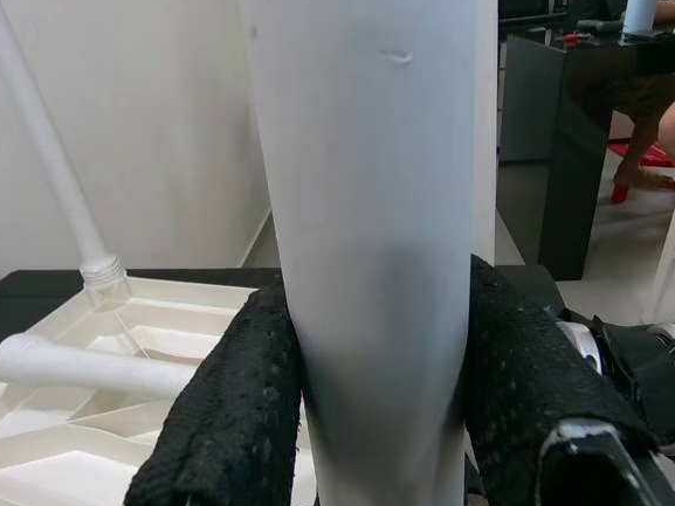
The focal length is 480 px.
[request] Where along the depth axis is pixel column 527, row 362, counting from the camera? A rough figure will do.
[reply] 0.06 metres.
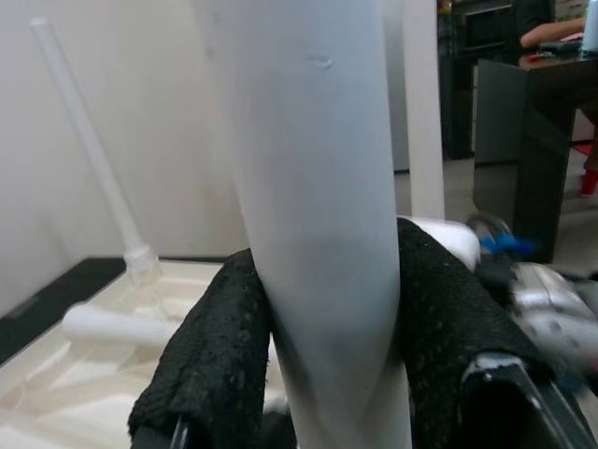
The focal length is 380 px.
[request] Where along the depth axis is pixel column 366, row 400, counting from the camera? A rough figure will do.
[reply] 0.08 metres.
